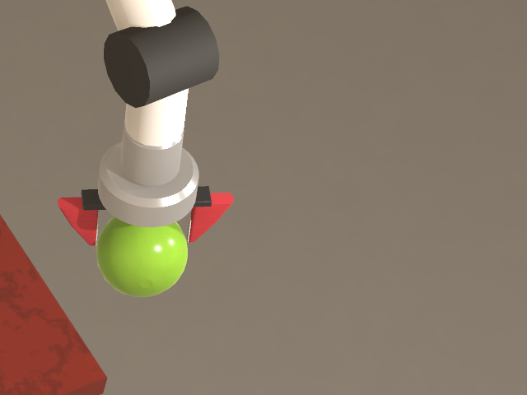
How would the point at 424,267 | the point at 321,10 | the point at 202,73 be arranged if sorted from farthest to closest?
1. the point at 321,10
2. the point at 424,267
3. the point at 202,73

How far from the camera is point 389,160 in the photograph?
3338 millimetres

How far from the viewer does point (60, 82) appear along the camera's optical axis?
3294 millimetres

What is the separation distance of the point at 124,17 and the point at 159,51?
0.04m

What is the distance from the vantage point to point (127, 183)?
162.5 cm

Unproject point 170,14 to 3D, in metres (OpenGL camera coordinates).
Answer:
(-0.067, 0.132, -1.545)

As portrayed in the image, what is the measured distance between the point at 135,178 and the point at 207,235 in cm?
154.1

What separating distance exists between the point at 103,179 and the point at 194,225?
0.10 meters

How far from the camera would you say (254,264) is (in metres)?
3.14

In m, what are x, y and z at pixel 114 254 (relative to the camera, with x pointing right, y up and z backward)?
(-0.115, -0.044, -1.671)

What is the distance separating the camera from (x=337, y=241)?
3206mm

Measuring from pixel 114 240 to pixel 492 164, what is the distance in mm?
1774

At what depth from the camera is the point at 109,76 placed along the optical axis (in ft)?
5.13

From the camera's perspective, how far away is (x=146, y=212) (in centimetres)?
162.0

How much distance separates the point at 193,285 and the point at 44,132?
1.126ft

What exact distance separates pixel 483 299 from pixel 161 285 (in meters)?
1.57

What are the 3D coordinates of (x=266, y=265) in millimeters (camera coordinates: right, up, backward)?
(4, -99, -3147)

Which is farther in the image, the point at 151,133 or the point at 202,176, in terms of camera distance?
the point at 202,176

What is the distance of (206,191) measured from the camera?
167.2cm

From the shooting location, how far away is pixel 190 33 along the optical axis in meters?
1.54

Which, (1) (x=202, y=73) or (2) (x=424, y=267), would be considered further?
(2) (x=424, y=267)

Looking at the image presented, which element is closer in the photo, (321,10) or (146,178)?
(146,178)

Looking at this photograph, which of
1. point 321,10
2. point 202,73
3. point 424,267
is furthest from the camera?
point 321,10
